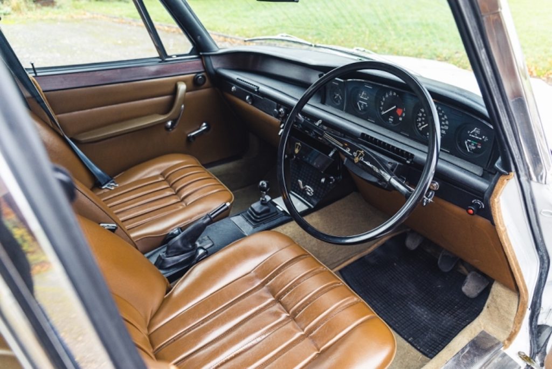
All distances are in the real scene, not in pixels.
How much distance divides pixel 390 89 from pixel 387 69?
27cm

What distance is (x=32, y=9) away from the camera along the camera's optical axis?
6.47 ft

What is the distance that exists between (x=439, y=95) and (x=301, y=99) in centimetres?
47

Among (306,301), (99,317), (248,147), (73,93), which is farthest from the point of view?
(248,147)

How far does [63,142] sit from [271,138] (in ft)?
3.64

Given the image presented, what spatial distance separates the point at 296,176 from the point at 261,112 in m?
0.48

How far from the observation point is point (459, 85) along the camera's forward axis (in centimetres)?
135

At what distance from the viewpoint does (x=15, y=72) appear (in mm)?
1562

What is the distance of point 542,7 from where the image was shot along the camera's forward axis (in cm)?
142

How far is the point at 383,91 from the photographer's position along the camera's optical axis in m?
1.48

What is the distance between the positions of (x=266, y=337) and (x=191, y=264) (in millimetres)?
527

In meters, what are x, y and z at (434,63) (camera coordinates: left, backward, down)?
(-0.63, -1.57, -0.48)

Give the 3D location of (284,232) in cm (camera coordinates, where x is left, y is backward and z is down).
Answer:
(-4, -183, 22)

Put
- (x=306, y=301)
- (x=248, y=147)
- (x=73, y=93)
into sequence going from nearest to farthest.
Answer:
(x=306, y=301), (x=73, y=93), (x=248, y=147)

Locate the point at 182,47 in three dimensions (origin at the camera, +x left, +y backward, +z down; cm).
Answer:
(57, -239, -83)

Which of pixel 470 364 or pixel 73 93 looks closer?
pixel 470 364

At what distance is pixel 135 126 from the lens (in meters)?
2.19

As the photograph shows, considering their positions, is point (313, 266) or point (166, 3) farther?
point (166, 3)

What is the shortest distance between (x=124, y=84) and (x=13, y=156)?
1.99 m

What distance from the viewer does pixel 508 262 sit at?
4.24 ft

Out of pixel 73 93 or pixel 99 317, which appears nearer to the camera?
pixel 99 317

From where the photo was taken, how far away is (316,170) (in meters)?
1.76

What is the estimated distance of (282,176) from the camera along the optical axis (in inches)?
58.2
